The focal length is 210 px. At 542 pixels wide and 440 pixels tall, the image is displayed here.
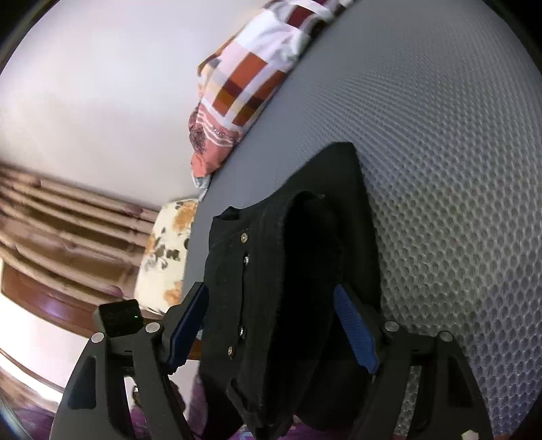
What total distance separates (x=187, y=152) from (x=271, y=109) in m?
0.570

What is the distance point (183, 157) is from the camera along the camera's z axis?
0.838 meters

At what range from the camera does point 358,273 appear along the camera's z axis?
11.3 centimetres

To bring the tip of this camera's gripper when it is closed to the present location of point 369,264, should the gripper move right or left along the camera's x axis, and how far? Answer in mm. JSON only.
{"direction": "right", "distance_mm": 57}

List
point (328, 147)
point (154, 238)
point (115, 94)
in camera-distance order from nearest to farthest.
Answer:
point (328, 147), point (115, 94), point (154, 238)

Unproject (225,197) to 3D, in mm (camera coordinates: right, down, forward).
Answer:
(-108, -78, 491)

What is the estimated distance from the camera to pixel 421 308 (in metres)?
0.079

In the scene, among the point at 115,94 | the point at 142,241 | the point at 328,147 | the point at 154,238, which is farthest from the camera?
the point at 142,241

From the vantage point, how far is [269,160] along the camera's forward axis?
31.0cm

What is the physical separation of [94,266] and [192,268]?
90.6 centimetres

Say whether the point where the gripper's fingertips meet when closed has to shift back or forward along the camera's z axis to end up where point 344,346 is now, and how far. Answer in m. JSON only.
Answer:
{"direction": "back", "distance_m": 0.028}

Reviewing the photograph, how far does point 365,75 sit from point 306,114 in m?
0.102

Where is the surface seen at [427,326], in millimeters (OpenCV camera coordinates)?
(78, 48, 73)

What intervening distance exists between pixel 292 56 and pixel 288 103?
13.5 cm

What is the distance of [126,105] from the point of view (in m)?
0.546

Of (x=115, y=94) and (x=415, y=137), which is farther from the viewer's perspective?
(x=115, y=94)

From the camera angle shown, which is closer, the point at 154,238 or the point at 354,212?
the point at 354,212

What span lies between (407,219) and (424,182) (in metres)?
0.026

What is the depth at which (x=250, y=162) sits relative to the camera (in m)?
0.392

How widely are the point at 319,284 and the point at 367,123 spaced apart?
0.440ft

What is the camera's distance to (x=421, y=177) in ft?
0.316

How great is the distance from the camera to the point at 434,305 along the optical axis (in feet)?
0.242

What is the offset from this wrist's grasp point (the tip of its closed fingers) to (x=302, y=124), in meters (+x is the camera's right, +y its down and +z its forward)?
(0.041, -0.174, 0.116)

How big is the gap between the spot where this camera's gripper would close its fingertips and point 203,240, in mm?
506

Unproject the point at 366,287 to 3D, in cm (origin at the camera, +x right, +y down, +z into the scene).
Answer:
(5.5, 3.3, 10.6)

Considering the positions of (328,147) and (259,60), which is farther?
(259,60)

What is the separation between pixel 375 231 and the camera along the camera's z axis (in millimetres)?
120
